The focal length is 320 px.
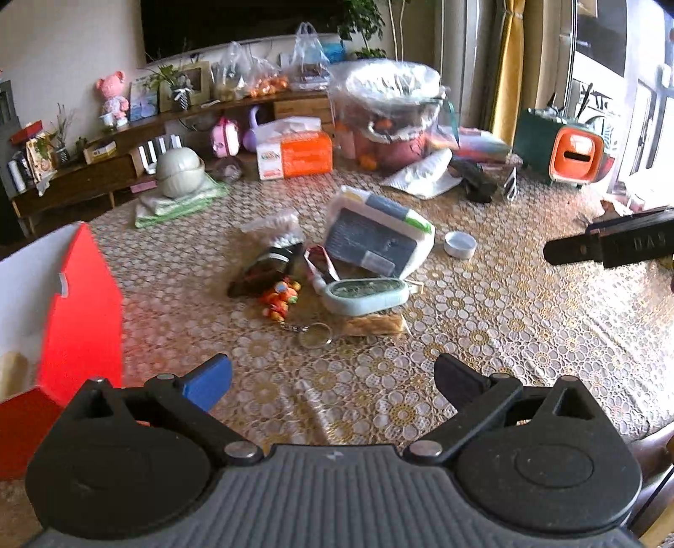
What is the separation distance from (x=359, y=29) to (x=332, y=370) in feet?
5.686

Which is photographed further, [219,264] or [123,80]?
[123,80]

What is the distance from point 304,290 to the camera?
1.019 ft

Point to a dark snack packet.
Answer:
[266, 270]

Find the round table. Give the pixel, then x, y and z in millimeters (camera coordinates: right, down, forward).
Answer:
[506,321], at (166, 39, 272)

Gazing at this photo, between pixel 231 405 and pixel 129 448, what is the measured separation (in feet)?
0.595

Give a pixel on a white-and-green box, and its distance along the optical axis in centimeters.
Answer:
(379, 236), 31.6 centimeters

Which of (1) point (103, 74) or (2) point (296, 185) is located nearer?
(2) point (296, 185)

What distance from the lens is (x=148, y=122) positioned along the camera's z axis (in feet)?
4.484

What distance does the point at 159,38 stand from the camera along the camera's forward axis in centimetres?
116.8

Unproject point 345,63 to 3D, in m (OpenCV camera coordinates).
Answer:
(0.018, -0.348, 0.421)

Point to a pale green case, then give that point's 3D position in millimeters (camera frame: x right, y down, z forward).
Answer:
[365,291], at (28, 9, 282)

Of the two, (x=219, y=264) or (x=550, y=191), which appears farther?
(x=550, y=191)

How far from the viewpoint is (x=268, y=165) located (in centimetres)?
50.1

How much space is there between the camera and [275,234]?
35.6 centimetres

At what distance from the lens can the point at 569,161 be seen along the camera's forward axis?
48.8 cm

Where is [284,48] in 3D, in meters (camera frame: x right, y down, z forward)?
(-0.283, -1.316, 1.417)

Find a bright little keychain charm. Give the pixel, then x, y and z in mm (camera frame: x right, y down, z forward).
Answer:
[280, 297], at (-49, 16, 289)

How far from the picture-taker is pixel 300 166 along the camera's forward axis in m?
0.512

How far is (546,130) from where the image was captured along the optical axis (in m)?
0.476

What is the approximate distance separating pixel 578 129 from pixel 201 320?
723mm

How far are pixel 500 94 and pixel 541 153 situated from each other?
1040 mm
